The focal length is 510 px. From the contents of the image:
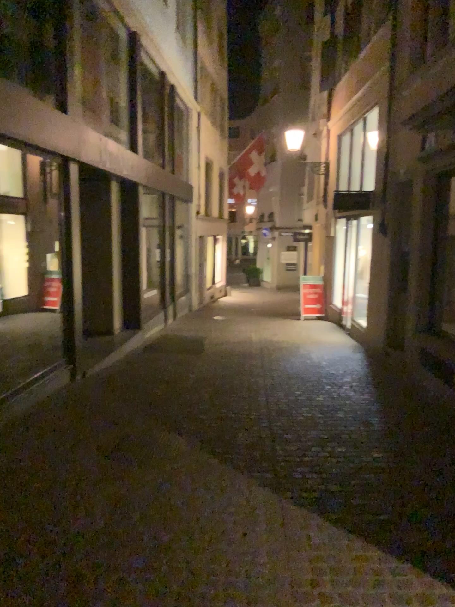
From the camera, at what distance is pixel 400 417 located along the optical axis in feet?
15.9

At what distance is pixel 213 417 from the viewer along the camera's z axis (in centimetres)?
496

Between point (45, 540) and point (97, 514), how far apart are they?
1.17ft

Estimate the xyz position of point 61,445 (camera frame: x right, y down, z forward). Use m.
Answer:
(-1.32, 1.19, 4.07)

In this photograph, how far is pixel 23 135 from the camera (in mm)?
4633

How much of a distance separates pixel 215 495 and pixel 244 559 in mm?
724

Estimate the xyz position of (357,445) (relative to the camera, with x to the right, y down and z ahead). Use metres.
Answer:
(1.09, 1.24, 4.22)

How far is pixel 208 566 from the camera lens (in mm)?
2572

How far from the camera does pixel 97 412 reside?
16.0 feet

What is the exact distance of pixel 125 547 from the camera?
271 cm

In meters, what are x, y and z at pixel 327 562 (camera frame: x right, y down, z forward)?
(0.52, 1.38, 2.63)

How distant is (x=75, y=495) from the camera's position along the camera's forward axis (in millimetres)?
3270

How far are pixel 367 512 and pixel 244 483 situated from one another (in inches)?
33.4

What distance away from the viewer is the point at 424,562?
8.66 feet

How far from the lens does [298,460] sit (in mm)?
3953
